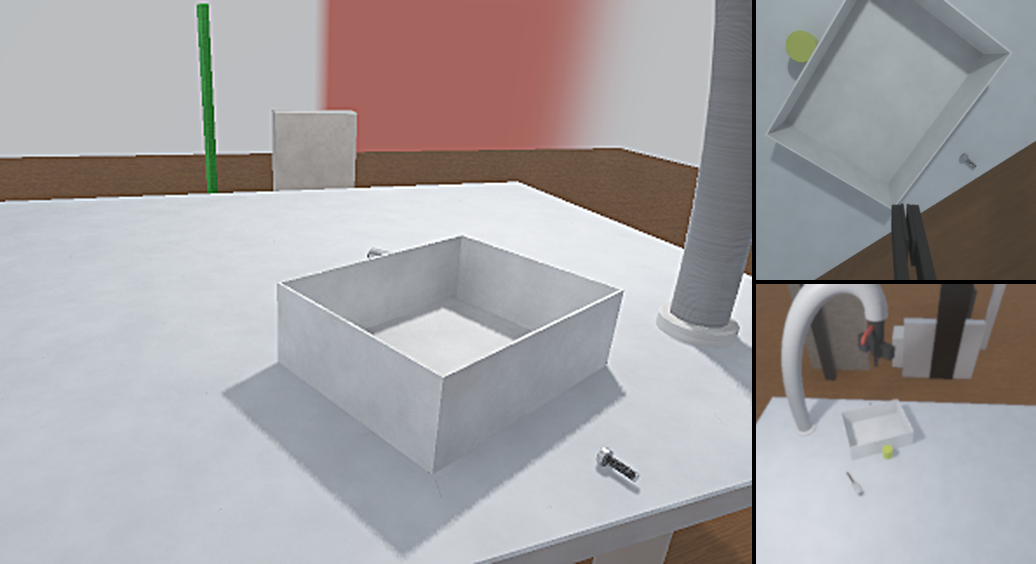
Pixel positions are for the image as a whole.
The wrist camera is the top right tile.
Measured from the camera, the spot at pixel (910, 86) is 46.2 cm away.
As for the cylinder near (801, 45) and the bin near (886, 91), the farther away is the bin.
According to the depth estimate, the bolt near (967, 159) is 50.2 cm from the camera.
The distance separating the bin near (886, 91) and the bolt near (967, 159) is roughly 18.7 cm.
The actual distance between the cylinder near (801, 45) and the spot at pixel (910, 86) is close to 18.3 cm.
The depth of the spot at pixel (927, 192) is 52.4 cm.
